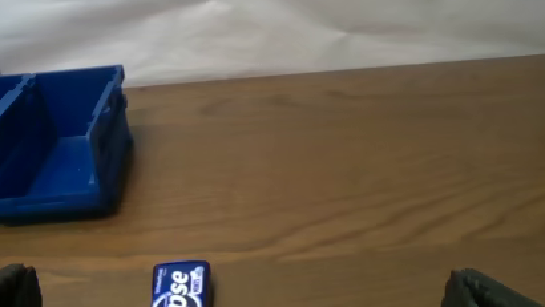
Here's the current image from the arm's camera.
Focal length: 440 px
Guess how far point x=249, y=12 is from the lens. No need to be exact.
approx. 56 cm
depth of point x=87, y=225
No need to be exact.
approx. 36 cm
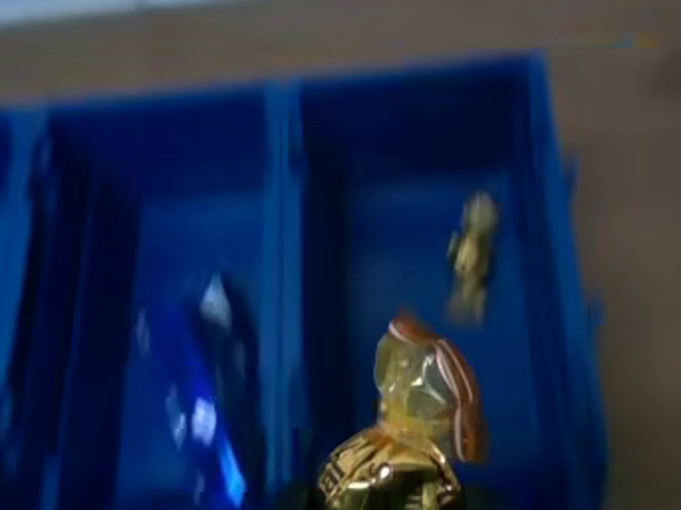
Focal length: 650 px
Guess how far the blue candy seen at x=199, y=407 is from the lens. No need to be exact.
approx. 23 cm
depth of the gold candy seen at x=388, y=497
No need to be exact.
approx. 8 cm
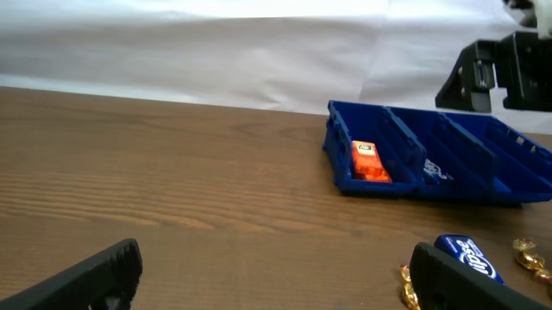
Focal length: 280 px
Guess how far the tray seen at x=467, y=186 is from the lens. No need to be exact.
approx. 40 cm
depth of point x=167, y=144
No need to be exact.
approx. 46 cm
